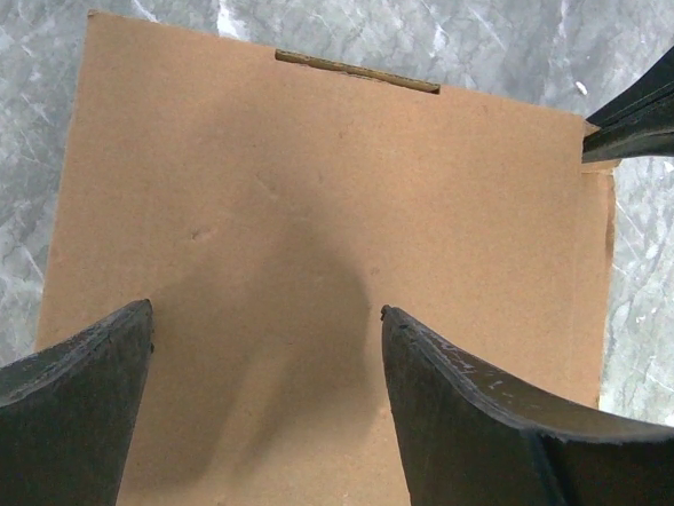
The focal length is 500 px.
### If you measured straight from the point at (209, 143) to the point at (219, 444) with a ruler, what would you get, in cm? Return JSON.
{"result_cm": 9.3}

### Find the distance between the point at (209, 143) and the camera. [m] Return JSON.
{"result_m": 0.152}

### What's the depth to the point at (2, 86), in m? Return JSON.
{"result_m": 0.192}

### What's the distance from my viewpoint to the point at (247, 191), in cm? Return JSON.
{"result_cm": 15.4}

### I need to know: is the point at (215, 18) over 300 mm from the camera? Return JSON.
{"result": false}

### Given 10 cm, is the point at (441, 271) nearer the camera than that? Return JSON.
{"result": false}

